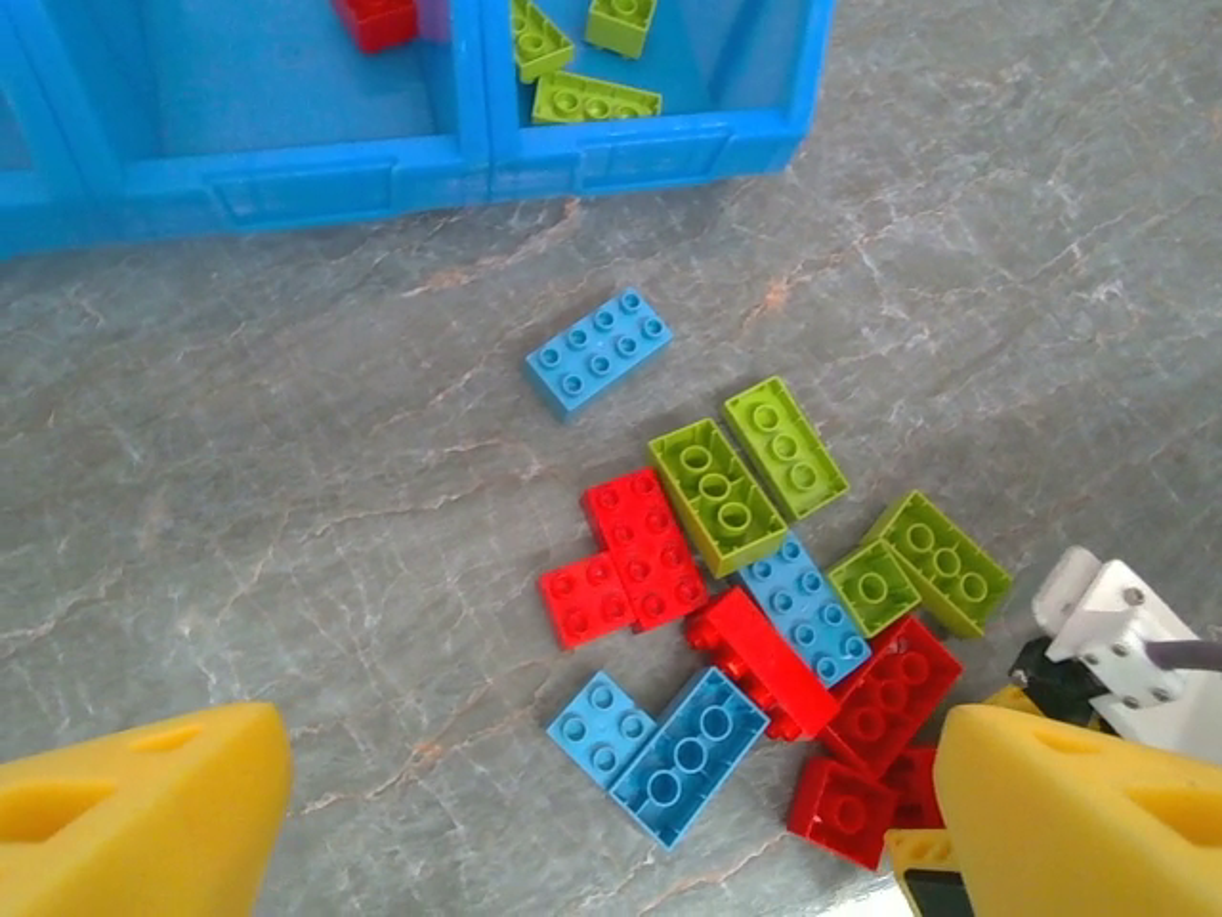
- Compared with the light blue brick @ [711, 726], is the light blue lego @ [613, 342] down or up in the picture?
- Up
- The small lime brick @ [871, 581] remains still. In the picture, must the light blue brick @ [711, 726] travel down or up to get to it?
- Up
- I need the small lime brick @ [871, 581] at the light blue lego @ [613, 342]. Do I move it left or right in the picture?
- Left
